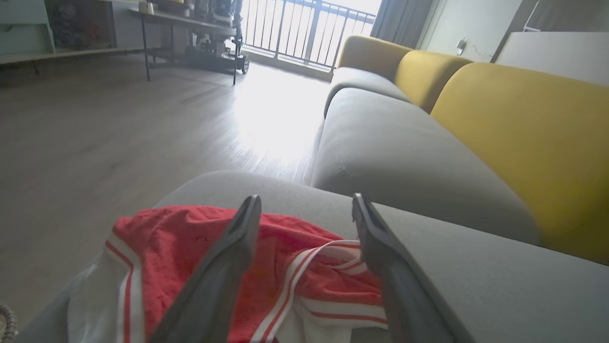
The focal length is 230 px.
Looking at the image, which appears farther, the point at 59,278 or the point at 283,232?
the point at 59,278

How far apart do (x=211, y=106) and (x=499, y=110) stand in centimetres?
162.8

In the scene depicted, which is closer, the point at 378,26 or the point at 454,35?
the point at 454,35

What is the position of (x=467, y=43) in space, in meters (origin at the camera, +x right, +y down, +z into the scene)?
(1.297, -1.107, 1.797)

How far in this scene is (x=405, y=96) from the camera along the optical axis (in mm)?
1614

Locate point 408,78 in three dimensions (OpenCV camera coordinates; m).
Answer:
(0.877, -0.876, 1.941)

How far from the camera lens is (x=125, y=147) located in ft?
3.346

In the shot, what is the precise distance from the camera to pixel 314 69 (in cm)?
350.5

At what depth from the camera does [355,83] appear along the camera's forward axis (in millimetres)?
1607

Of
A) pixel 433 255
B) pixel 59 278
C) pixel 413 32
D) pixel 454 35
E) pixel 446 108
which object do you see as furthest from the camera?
pixel 413 32

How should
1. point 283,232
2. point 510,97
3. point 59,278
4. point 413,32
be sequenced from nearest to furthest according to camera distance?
point 283,232 → point 59,278 → point 510,97 → point 413,32

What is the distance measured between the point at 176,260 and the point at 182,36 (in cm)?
311.2

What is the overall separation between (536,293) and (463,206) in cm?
29.2

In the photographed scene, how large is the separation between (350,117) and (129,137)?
3.400ft

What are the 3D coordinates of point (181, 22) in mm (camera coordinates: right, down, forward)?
(-919, -1186, 1672)

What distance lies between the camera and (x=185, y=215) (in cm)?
22.7

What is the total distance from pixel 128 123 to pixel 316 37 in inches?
122.24

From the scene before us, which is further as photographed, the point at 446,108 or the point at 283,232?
the point at 446,108

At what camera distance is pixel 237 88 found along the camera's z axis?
213.8 centimetres

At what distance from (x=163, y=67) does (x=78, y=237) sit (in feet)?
6.985

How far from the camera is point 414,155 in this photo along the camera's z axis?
25.42 inches

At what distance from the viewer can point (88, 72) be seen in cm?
167.0

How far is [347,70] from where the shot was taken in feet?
7.200
